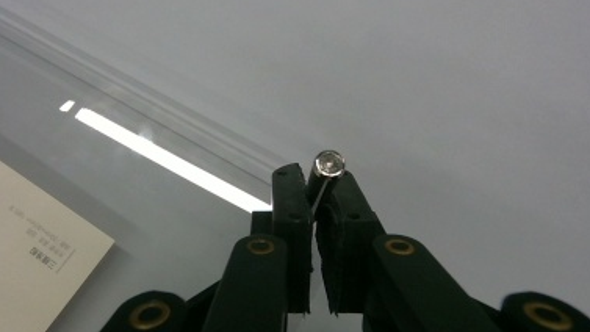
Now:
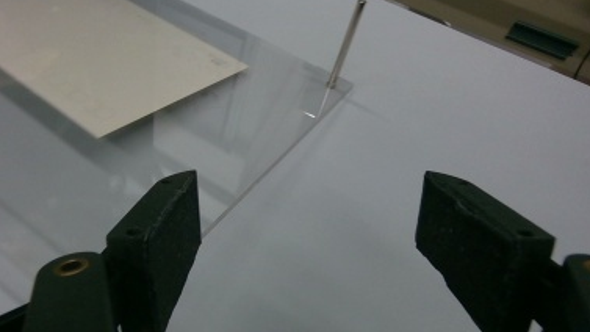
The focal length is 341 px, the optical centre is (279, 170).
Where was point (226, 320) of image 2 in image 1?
out of view
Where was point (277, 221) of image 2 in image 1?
out of view
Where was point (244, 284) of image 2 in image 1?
out of view
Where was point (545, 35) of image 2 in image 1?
out of view
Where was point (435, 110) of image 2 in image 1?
[524, 227]
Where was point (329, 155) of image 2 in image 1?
out of view
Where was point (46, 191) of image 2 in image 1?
out of view
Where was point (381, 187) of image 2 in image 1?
out of view
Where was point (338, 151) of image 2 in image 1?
out of view
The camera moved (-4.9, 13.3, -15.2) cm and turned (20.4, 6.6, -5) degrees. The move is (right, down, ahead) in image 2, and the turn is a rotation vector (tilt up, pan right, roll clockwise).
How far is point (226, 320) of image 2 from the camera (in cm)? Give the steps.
Same point in image 1: out of view, so can't triangulate
Estimated depth ~ 14.1 cm
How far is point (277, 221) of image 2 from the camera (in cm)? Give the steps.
Same point in image 1: out of view, so can't triangulate
Estimated depth ~ 17.9 cm
